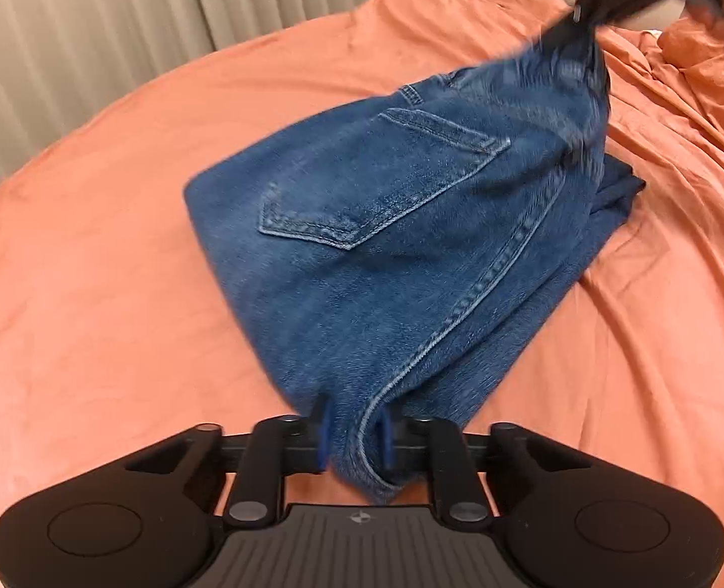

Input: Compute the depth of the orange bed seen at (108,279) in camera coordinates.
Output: 27.1 centimeters
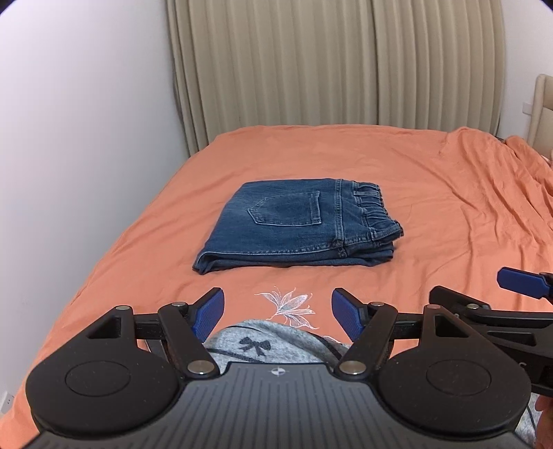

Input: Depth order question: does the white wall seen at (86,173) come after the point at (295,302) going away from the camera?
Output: yes
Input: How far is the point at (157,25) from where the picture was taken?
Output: 106.8 centimeters
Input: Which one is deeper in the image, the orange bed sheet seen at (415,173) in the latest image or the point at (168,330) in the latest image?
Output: the orange bed sheet seen at (415,173) in the latest image
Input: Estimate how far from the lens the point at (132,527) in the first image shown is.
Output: 4.7 centimeters
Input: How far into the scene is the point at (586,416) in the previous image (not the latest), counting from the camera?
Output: 17.9 centimeters
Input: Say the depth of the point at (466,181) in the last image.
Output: 66.6 centimeters
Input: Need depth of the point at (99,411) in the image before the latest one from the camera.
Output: 19.3 centimeters
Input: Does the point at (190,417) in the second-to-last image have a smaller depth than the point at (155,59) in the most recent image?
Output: yes
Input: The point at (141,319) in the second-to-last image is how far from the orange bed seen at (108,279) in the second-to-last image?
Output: 7.6 centimeters
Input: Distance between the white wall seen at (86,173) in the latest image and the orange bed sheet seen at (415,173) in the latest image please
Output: 118.3 centimeters
